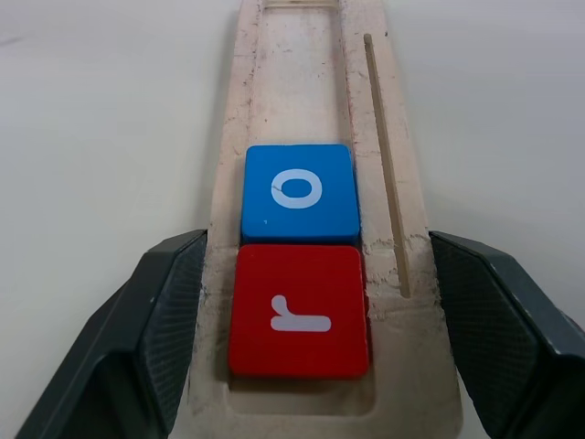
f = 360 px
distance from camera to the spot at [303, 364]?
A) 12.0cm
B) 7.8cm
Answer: B
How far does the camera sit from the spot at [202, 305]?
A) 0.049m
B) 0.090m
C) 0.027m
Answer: B
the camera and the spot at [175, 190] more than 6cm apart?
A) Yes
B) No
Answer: A
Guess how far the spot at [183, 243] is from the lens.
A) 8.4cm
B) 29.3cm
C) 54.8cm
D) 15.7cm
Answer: A
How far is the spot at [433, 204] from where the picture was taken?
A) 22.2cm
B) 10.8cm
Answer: B
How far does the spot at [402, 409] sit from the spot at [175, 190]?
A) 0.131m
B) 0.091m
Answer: B
